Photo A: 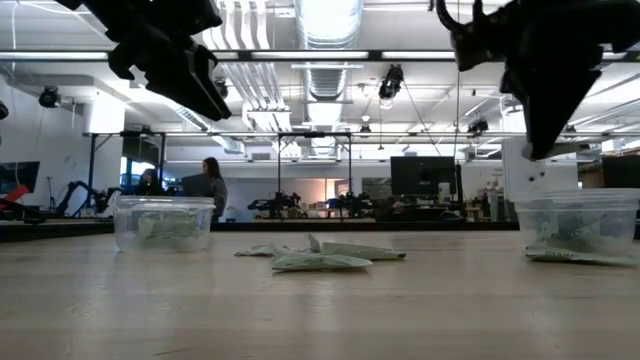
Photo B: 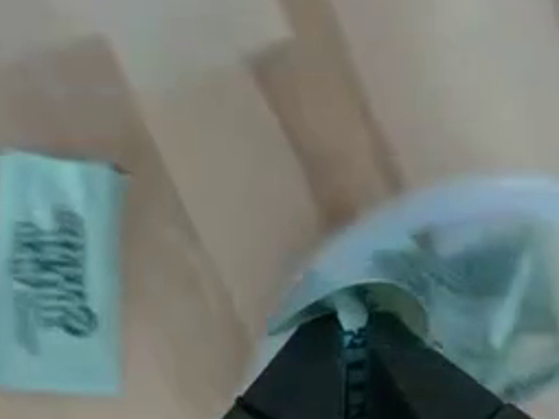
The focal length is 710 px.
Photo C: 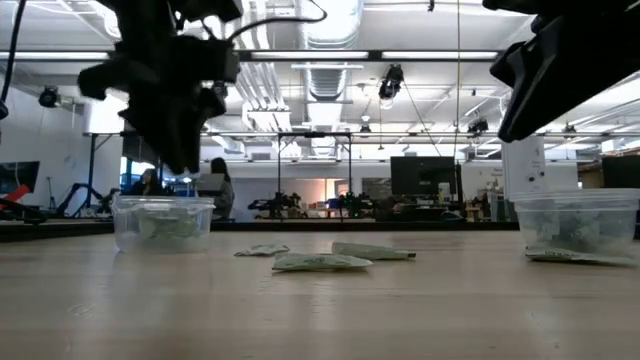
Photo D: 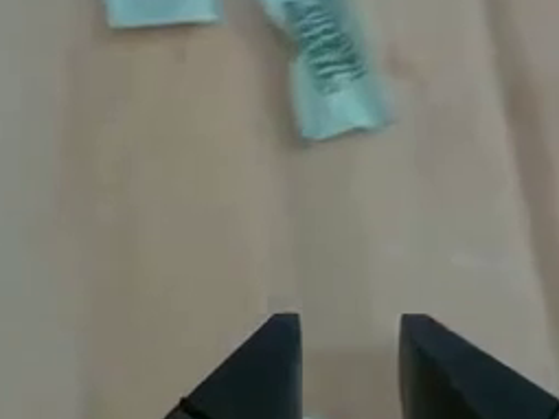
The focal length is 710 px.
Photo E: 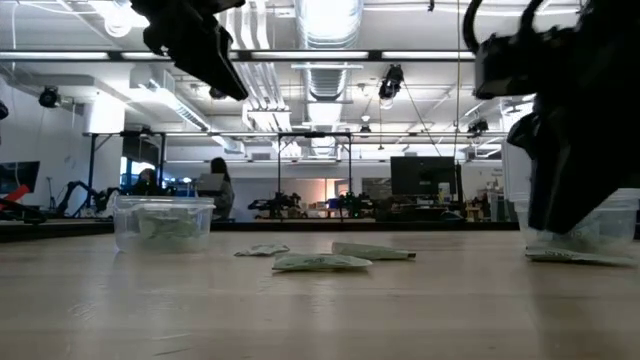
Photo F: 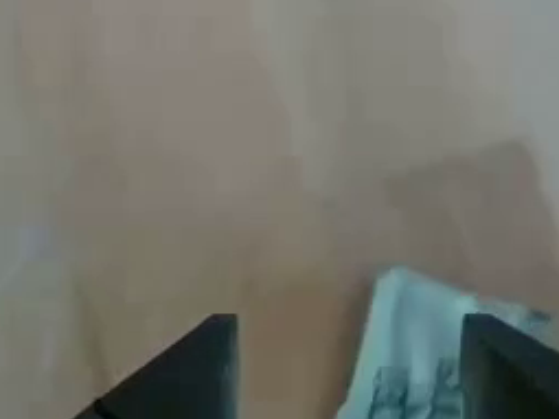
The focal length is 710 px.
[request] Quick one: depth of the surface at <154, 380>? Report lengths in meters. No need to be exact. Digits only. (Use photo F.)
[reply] 0.08
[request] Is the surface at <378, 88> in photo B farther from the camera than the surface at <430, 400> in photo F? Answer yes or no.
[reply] yes
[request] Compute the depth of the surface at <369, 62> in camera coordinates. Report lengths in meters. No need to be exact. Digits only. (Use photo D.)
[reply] 0.22
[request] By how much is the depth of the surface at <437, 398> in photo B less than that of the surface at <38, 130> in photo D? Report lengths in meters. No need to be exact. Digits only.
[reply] 0.13
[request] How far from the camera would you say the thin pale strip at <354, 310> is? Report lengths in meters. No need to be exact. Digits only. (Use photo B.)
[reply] 0.11
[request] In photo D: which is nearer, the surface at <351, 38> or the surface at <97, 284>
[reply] surface at <97, 284>
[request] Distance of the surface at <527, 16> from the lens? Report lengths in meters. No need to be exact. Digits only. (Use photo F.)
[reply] 0.13
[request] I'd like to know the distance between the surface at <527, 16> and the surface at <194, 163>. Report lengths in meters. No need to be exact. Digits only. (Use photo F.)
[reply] 0.07
